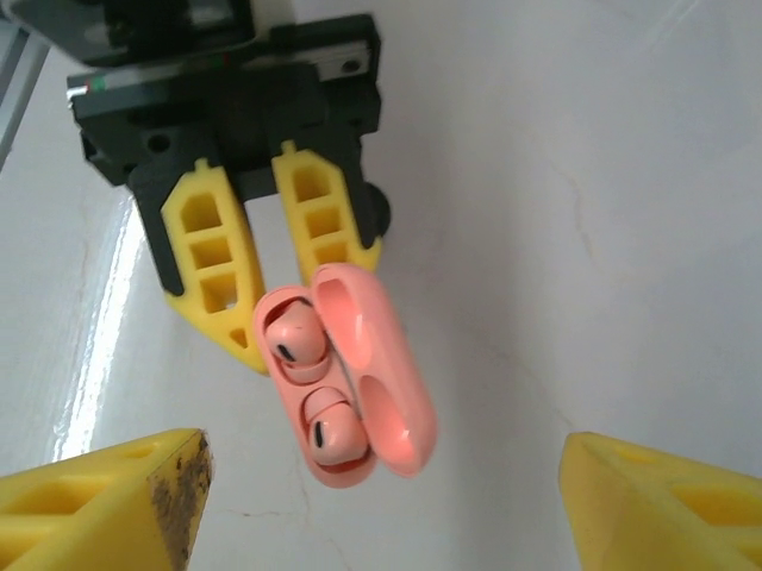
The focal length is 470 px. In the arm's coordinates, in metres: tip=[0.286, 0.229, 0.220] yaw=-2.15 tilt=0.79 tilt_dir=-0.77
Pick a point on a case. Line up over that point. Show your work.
Case: at (372, 369)
Where the gripper would land: (360, 447)
Error right in the picture ~ 0.000 m
Error up in the picture ~ 0.019 m
Picture right, in the arm's axes = (cos(yaw), sin(yaw)) = (cos(-2.15), sin(-2.15)) = (-0.547, -0.837)
Picture up, in the arm's axes = (-sin(yaw), cos(yaw)) = (0.837, -0.547)
Move = error right * picture right + error up * picture up = 0.000 * (-0.547, -0.837) + 0.019 * (0.837, -0.547) = (0.016, -0.010) m
New position = tip + move = (0.286, 0.229) + (0.016, -0.010) = (0.302, 0.219) m
Length of the move = sqrt(0.016**2 + (-0.010)**2) = 0.019 m
Already lined up (within 0.02 m)? 0.019 < 0.02, so yes
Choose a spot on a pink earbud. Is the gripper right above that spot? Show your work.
Pink earbud: at (337, 433)
Where the gripper would land: (360, 447)
Error right in the picture ~ -0.007 m
Error up in the picture ~ 0.004 m
Picture right, in the arm's axes = (cos(yaw), sin(yaw)) = (cos(-2.15), sin(-2.15)) = (-0.547, -0.837)
Picture up, in the arm's axes = (-sin(yaw), cos(yaw)) = (0.837, -0.547)
Move = error right * picture right + error up * picture up = -0.007 * (-0.547, -0.837) + 0.004 * (0.837, -0.547) = (0.007, 0.004) m
New position = tip + move = (0.286, 0.229) + (0.007, 0.004) = (0.293, 0.233) m
Length of the move = sqrt(0.007**2 + 0.004**2) = 0.008 m
Lined up (within 0.02 m)? 0.008 < 0.02, so yes
